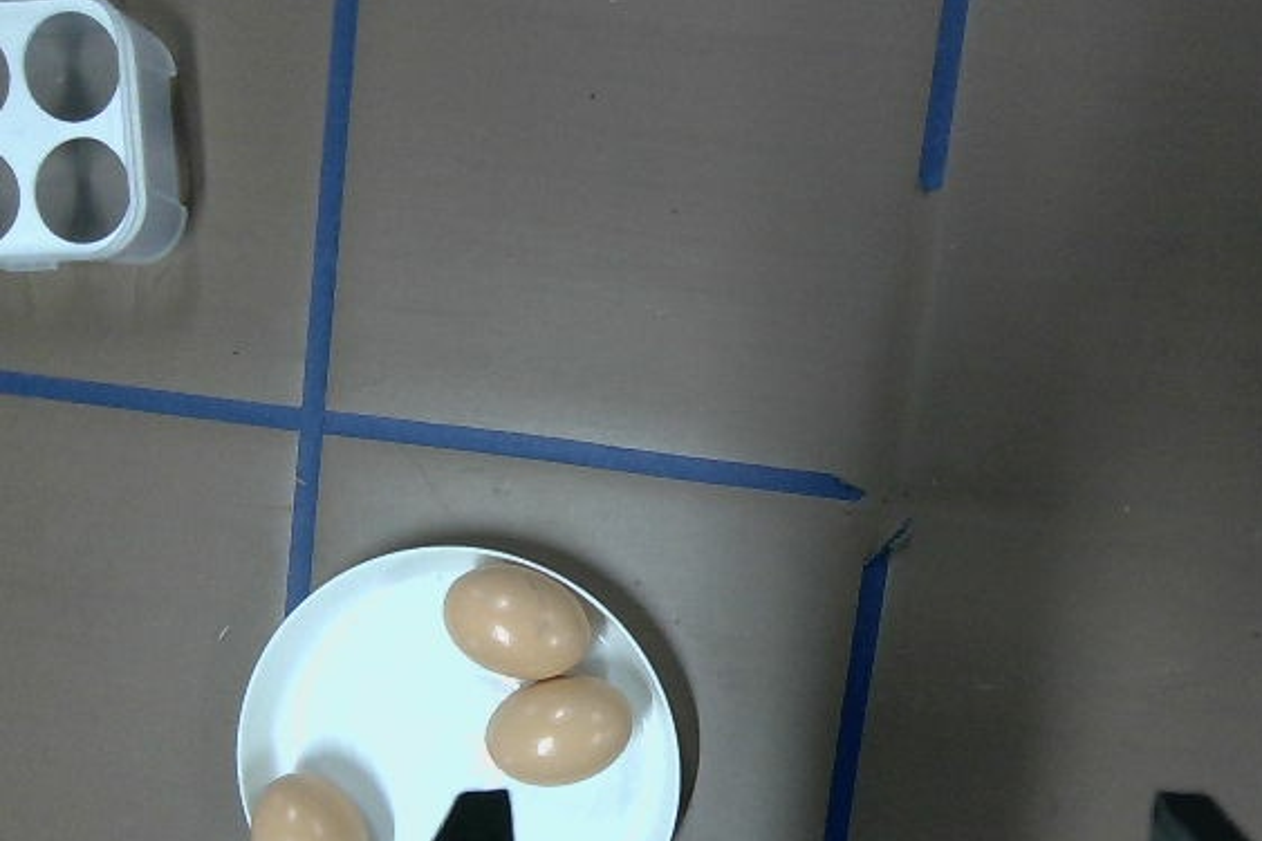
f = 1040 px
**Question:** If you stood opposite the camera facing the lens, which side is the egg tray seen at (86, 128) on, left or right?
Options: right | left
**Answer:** right

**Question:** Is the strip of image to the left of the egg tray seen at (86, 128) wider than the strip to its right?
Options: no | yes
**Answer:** no

